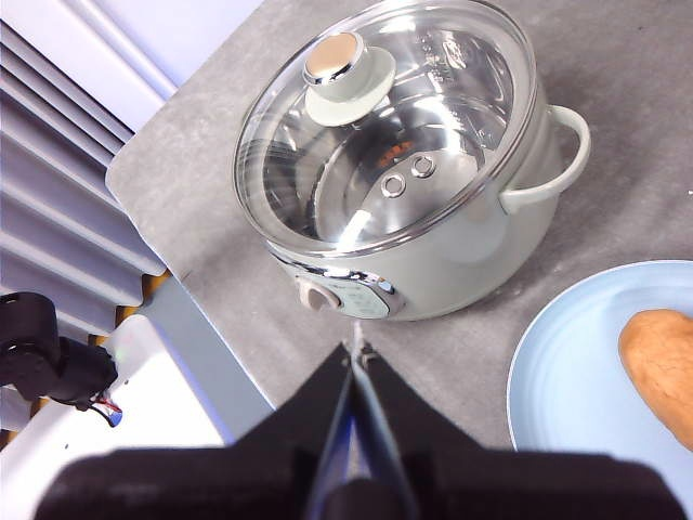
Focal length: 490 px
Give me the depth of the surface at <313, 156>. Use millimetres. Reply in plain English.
Along the camera's viewing axis, the surface at <313, 156> is 464 millimetres out.
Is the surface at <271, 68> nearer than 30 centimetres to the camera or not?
no
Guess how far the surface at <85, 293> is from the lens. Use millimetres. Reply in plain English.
In camera coordinates, the surface at <85, 293> has a depth of 1518 millimetres.
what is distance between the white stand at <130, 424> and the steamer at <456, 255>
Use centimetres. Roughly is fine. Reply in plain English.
A string stretched from the white stand at <130, 424> to the steamer at <456, 255> would measure 40 centimetres.
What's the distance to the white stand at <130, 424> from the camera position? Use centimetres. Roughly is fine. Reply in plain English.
The white stand at <130, 424> has a depth from the camera of 52 centimetres.
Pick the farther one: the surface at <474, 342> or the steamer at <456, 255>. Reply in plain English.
Seen from the camera, of the surface at <474, 342> and the steamer at <456, 255> the further one is the surface at <474, 342>.
